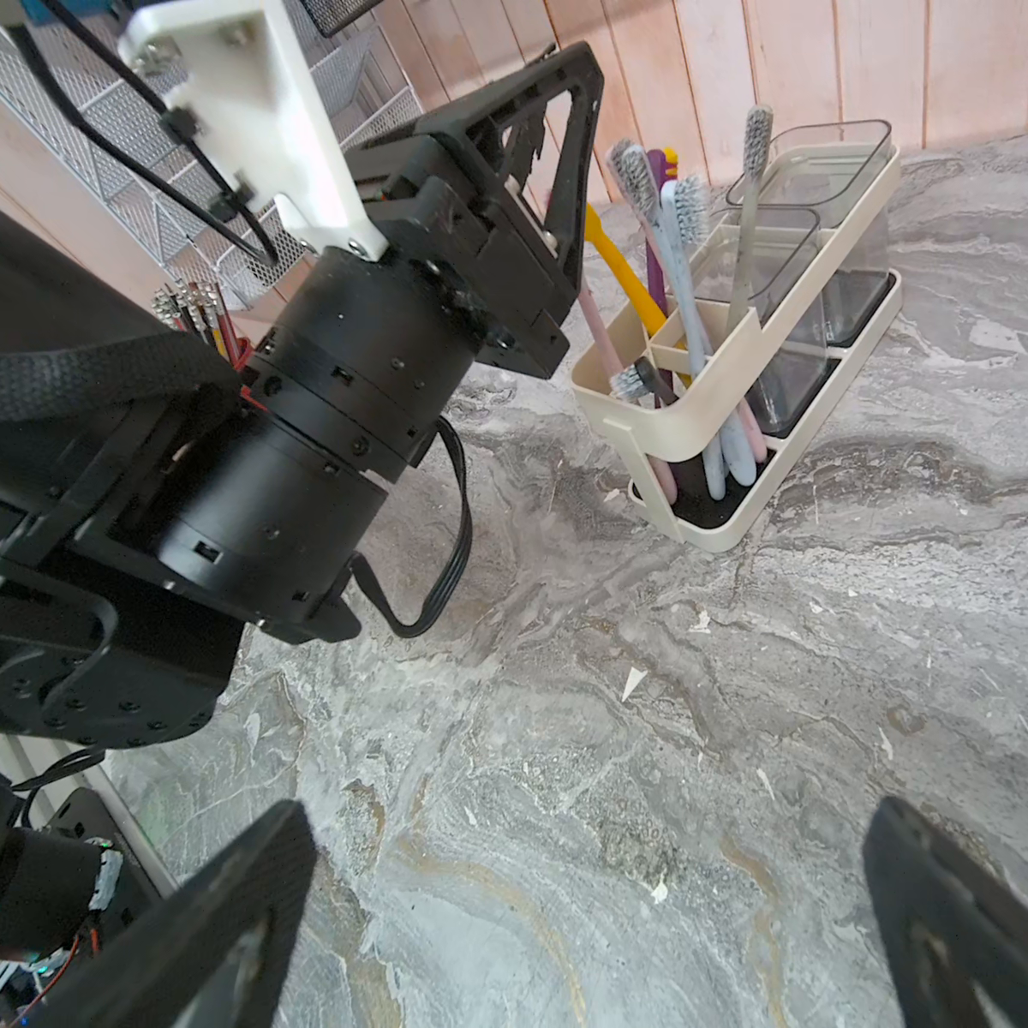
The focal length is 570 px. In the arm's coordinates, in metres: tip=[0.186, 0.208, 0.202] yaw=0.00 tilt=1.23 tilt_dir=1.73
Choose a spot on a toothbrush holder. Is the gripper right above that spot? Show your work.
Toothbrush holder: pixel (701, 392)
Where the gripper would land: (802, 969)
Offset right in the picture: about 0.018 m (as if seen from straight overhead; perspective puts the point's pixel left of the landing spot)
Offset up in the picture: about 0.199 m
Picture right, in the arm's axes = (cos(yaw), sin(yaw)) = (cos(0.00), sin(0.00)) = (1.000, 0.000)
Picture up, in the arm's axes = (-sin(yaw), cos(yaw)) = (0.000, 1.000)
Move = offset right * picture right + offset up * picture up = 0.018 * (1.000, 0.000) + 0.199 * (0.000, 1.000) = (0.018, 0.199) m
Goal = tip + move = (0.186, 0.208) + (0.018, 0.199) = (0.204, 0.407) m
Distance to move = sqrt(0.018^2 + 0.199^2) = 0.200 m
Lined up (within 0.02 m)? 0.200 >= 0.02, so no
